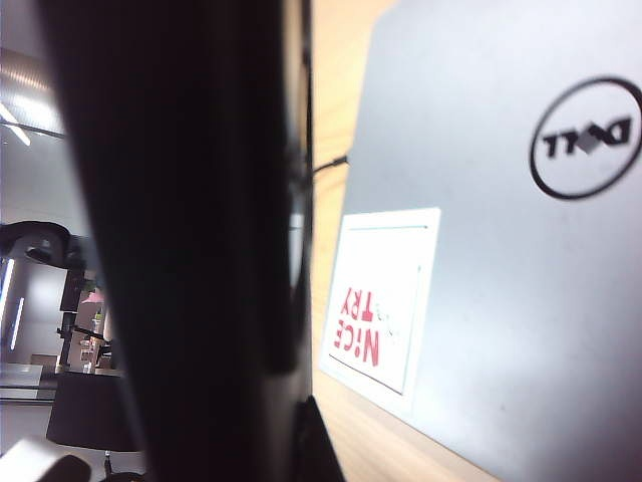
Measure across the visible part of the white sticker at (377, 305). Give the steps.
Physical span ≈ 9.4 cm
Opposite edges: (364, 395), (391, 211)
Apparent span = √((391 − 364)² + (395 − 211)²) = 186 px
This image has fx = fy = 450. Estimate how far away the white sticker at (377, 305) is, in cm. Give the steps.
Depth = focal length × physical span / apparent span = 450 × 9.4 / 186 = 22.7 cm
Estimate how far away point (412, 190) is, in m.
0.223
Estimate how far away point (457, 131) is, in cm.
20.1
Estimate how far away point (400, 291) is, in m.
0.217
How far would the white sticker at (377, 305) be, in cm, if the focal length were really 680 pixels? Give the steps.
Depth = focal length × physical span / apparent span = 680 × 9.4 / 186 = 34.4 cm
